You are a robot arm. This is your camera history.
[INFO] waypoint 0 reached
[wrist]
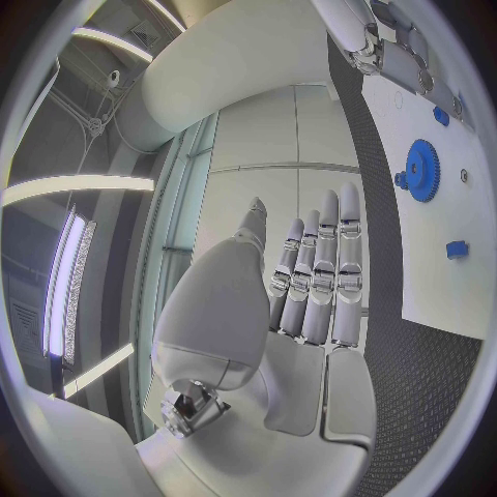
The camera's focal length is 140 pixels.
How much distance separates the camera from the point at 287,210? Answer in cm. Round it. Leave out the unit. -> 98
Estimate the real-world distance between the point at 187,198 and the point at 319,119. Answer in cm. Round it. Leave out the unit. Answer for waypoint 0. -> 172
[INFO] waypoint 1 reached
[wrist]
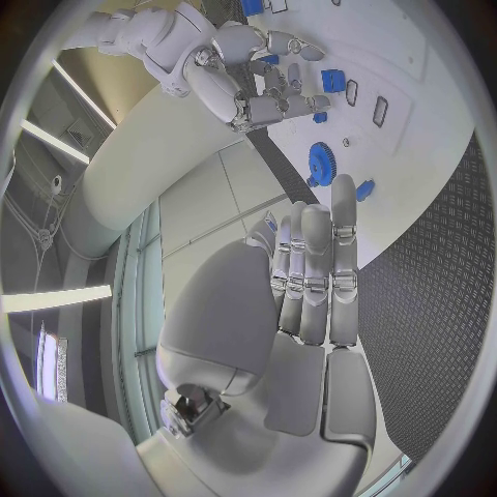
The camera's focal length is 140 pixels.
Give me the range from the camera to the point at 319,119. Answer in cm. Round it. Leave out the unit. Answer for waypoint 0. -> 98
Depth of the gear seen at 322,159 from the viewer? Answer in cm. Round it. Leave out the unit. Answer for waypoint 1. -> 18
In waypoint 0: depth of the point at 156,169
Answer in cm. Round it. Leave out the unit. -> 147
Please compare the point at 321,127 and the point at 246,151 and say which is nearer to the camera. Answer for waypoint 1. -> point at 321,127
